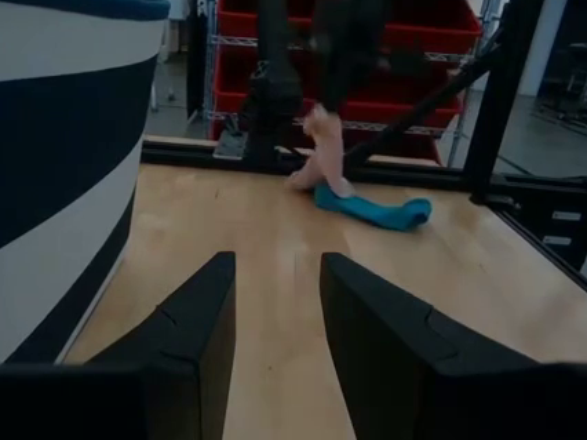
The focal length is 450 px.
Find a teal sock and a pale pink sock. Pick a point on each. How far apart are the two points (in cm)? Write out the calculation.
Teal sock: at (376, 207), depth ≈ 60.7 cm
Pale pink sock: at (323, 157), depth ≈ 60.1 cm
Offset in the image plane ≈ 10.0 cm
Depth offset = 60.7 - 60.1 = 0.6 cm
Straight-line distance = √(offset in the image plane² + depth offset²) = √(10.0² + 0.6²) = 10.0 cm
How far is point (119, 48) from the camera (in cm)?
21.5
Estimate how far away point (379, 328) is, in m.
0.072
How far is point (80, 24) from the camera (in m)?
0.175
